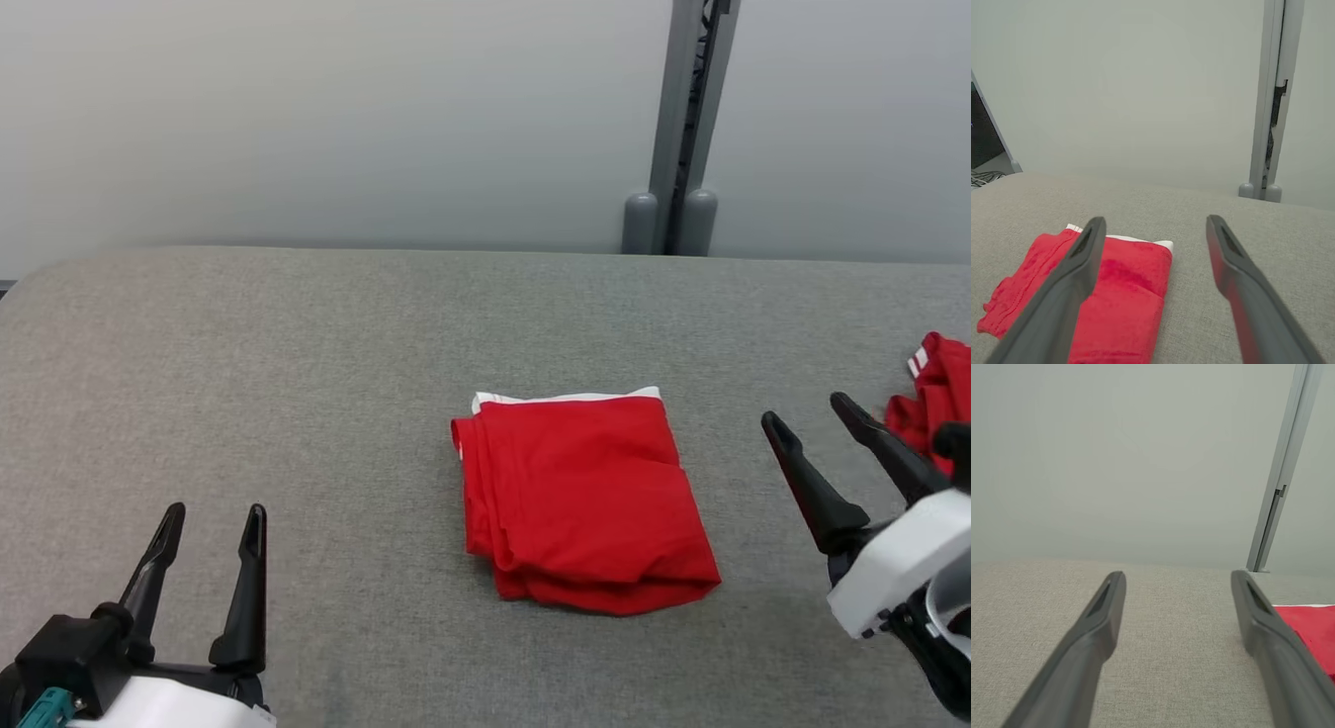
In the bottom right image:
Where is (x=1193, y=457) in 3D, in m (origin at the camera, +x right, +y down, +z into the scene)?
(0.107, -0.229, 0.697)

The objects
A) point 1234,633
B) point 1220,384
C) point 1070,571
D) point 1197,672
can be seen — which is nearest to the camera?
point 1197,672

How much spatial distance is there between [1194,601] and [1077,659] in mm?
335

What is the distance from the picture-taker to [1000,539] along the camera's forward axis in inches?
31.65

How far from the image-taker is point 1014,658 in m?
0.28

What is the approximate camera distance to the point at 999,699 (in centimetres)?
24.0

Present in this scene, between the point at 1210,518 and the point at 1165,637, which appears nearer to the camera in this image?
the point at 1165,637

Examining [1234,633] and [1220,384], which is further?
[1220,384]

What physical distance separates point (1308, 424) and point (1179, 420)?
0.34 meters

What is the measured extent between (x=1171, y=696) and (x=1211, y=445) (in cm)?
61.1

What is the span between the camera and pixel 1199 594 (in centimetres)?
40.8

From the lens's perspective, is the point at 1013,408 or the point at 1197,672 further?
the point at 1013,408

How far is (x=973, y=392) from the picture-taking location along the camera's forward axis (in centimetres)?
65.7

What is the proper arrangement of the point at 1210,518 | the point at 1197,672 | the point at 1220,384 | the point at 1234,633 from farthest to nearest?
the point at 1210,518
the point at 1220,384
the point at 1234,633
the point at 1197,672

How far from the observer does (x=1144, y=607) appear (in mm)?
368

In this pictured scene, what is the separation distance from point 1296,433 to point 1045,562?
0.68 metres

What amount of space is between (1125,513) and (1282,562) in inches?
20.25

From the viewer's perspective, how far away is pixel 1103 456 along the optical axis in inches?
27.79

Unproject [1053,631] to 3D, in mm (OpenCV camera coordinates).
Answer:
(-116, 100, 321)

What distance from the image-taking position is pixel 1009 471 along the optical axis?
28.68 inches

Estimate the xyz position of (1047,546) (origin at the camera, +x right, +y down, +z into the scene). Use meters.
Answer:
(-0.302, 0.003, 0.808)

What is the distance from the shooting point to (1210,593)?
0.41 m

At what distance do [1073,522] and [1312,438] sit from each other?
689 millimetres
